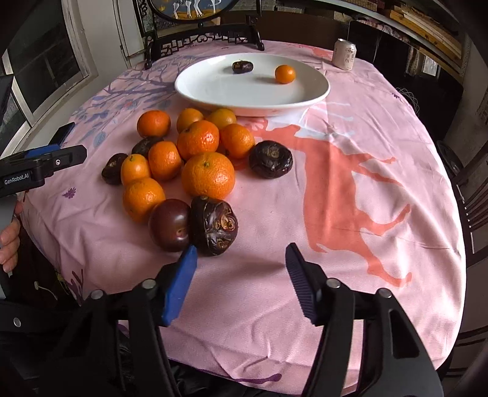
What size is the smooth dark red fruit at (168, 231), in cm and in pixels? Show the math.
Real size ≈ 3.9 cm
Opposite edges: (168, 252), (169, 198)
Size in the image = √((169 − 168)² + (252 − 198)²) = 54 px
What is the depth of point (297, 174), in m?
0.182
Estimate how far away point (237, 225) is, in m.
0.140
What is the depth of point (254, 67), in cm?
32.1
